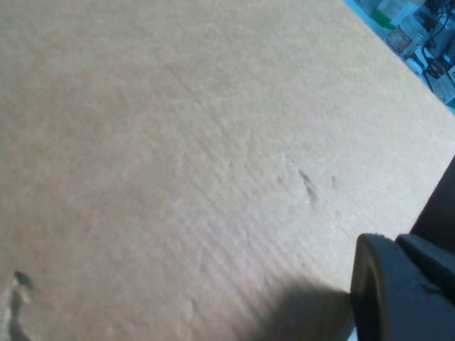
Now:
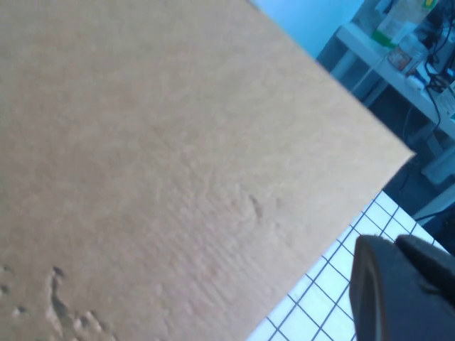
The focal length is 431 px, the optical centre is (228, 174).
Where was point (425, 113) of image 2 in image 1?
hidden
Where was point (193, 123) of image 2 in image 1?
[222, 67]
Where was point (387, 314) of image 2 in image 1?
on the gripper
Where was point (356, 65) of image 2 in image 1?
hidden
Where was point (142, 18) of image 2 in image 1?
out of view
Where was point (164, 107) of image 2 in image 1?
[183, 41]
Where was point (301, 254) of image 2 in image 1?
hidden
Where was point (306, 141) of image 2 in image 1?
[358, 104]
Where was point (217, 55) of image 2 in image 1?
out of view
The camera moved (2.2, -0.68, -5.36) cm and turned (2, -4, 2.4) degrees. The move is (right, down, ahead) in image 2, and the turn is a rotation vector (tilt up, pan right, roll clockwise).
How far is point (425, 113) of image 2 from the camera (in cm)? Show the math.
Match in image 1: hidden, so can't triangulate
Estimated depth ~ 108.1 cm
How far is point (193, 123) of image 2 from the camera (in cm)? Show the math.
Match in image 1: (222, 67)
Lens distortion: small
With the camera's turn undone = (222, 67) rotated by (-2, 4, -2.4) degrees = (248, 82)
Parallax in x = 248 - 193 = 55 px
Pixels from centre = 248 - 228 = 20 px
Depth = (focal length * move right - pixels from centre * move ahead) / parallax = (431 * 2.2 - 20 * (-5.36)) / 55 = (948.2 - (-107.2)) / 55 = 1055.4 / 55 = 19.2 cm
